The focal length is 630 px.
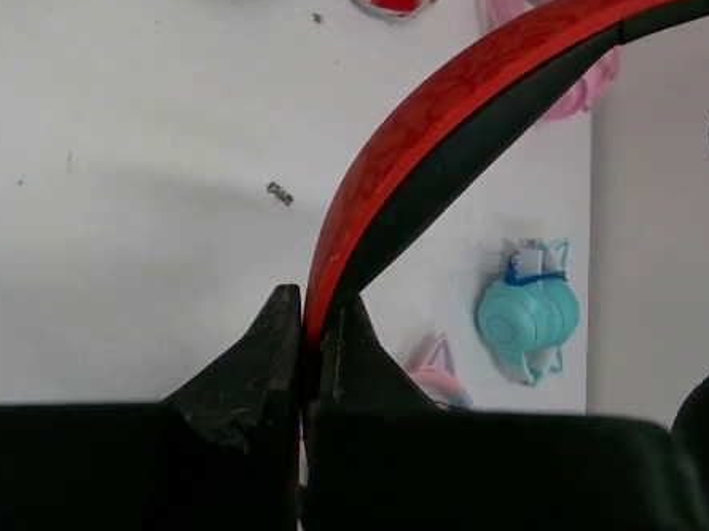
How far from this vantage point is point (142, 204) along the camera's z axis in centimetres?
44.7

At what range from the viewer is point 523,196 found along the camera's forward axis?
0.787m

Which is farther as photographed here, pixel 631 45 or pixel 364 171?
pixel 631 45

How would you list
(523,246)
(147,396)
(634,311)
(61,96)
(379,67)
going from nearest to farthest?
(61,96), (147,396), (379,67), (523,246), (634,311)

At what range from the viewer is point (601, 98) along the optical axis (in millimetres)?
936

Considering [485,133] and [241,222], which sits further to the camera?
[241,222]

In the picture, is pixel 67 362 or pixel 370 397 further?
pixel 67 362

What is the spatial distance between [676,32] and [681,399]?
0.501 meters

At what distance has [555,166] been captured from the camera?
840 millimetres

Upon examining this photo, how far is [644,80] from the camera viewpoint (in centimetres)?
88.9

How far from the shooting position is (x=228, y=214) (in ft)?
1.627

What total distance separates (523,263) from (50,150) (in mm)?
499

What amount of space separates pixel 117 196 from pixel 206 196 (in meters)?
0.071

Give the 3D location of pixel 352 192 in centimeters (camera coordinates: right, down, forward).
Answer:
(0.0, -1.3, 11.4)

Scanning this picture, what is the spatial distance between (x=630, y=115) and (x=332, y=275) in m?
0.912

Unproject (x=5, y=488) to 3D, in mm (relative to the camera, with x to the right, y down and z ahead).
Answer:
(-18, 11, 32)

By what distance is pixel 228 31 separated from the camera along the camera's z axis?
0.493 meters

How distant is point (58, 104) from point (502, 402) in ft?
1.892

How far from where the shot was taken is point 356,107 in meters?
0.590

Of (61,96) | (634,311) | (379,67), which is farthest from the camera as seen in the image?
(634,311)

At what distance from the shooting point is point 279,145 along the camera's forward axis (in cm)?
53.0

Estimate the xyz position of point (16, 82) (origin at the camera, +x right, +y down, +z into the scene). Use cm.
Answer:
(-21.5, -11.7, 38.7)

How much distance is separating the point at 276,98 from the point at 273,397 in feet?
1.557
